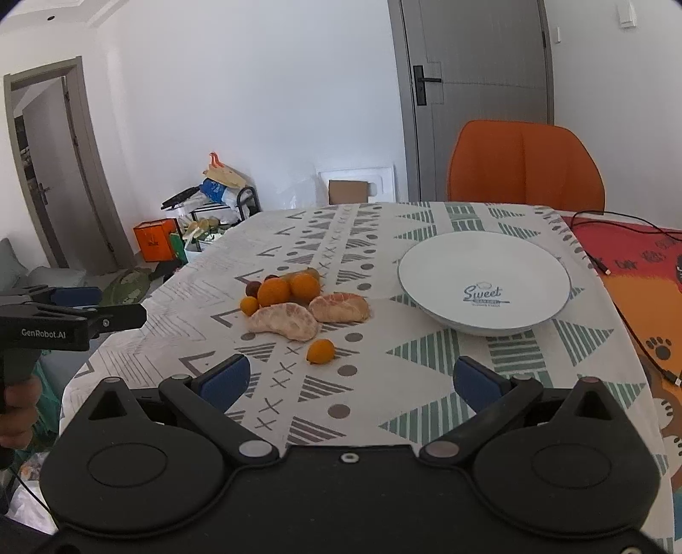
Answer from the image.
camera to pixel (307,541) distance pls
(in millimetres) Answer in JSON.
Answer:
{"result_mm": 34}
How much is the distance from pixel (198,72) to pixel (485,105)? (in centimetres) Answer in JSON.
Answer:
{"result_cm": 180.8}
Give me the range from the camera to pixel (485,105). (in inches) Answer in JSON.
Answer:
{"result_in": 56.5}
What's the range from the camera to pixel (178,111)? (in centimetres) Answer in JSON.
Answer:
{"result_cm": 178.4}
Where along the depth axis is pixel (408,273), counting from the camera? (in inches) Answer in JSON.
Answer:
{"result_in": 14.6}
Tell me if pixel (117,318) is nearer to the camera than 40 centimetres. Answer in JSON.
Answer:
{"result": true}
